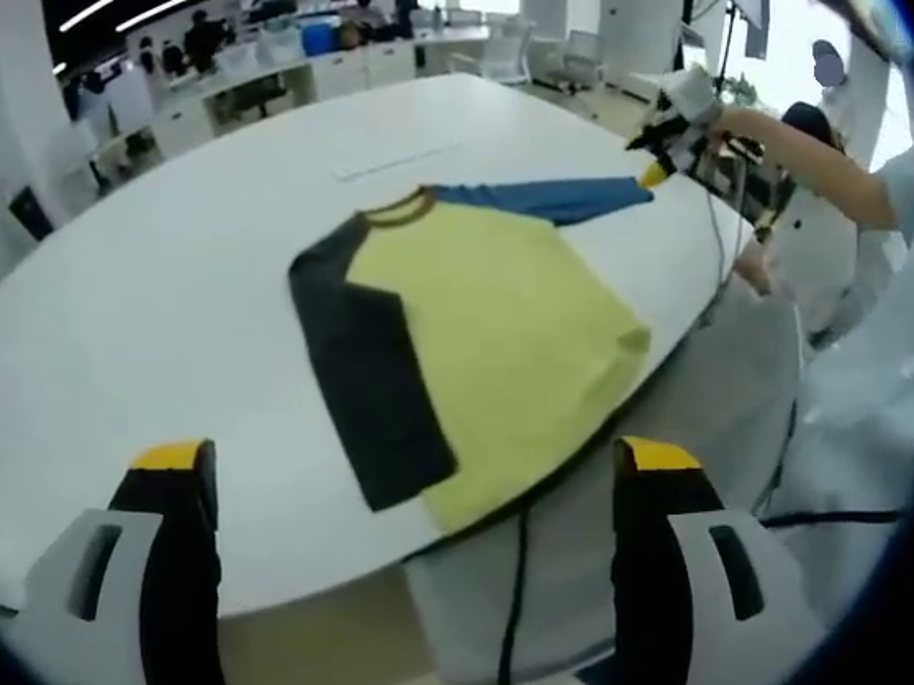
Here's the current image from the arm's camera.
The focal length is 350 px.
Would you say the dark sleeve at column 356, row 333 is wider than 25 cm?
no
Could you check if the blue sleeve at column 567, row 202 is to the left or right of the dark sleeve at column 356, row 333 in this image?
right
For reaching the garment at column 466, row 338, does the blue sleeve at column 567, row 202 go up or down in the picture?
down
